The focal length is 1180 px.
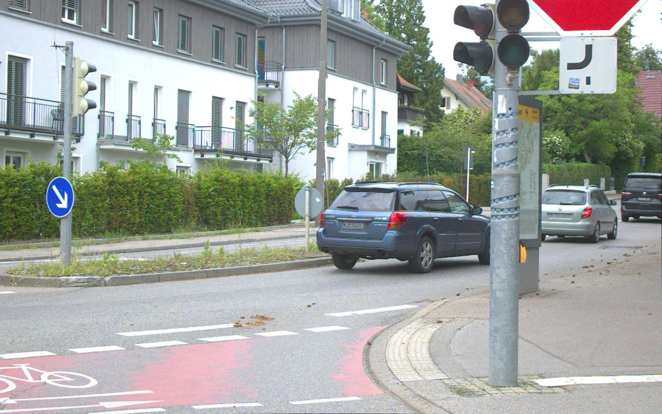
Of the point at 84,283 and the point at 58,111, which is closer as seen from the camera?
the point at 84,283

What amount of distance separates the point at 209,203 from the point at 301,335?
79.5 ft

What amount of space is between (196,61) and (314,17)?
11892 mm

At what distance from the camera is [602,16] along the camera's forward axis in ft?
28.8

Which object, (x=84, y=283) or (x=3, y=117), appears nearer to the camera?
(x=84, y=283)

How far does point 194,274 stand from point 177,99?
97.1ft

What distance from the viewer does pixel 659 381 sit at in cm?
919

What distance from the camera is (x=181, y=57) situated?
4706cm

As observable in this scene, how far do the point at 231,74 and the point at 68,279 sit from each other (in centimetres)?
3498

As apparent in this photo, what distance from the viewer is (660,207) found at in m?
43.9

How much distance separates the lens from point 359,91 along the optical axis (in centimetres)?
6292

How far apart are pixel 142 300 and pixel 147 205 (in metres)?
18.5

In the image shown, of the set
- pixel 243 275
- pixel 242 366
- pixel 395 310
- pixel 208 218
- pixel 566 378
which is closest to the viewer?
pixel 566 378

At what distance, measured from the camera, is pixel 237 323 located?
42.5 ft

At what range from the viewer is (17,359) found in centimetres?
1023

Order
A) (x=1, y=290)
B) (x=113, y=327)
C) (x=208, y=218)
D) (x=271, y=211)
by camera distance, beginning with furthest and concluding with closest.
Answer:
1. (x=271, y=211)
2. (x=208, y=218)
3. (x=1, y=290)
4. (x=113, y=327)

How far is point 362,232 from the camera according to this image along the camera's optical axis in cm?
1880

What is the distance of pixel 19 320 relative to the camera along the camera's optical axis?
13.1m

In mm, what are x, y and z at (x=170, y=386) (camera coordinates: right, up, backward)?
(-1219, -1405, -9107)

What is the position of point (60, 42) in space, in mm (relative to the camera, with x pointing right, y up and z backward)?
(-9054, 5370, -39941)

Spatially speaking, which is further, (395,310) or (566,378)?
(395,310)

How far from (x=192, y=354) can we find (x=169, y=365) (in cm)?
71

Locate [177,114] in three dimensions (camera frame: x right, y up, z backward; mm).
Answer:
(-6033, 3487, -46934)
